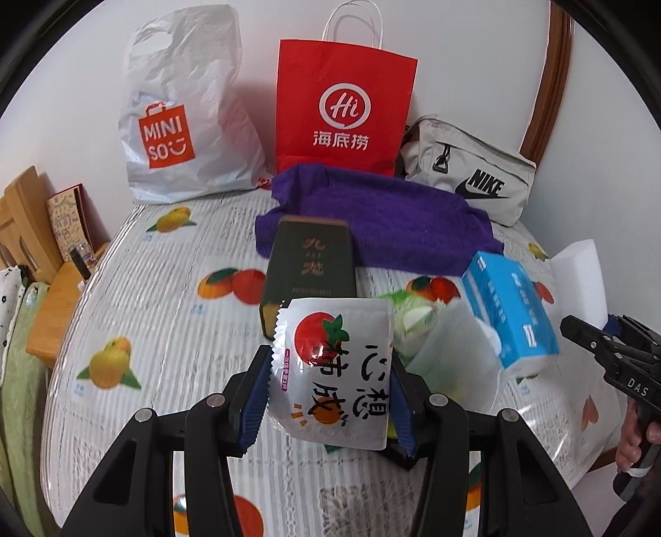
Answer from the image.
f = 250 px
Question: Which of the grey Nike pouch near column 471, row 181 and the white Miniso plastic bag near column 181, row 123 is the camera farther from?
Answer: the grey Nike pouch

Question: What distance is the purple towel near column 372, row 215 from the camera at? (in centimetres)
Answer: 39.1 centimetres

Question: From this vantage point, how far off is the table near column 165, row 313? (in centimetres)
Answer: 23.5 centimetres

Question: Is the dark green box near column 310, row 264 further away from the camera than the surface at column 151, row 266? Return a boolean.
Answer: false

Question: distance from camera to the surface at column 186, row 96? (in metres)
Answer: 0.224 metres

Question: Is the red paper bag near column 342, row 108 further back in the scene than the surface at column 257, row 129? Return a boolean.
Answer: false

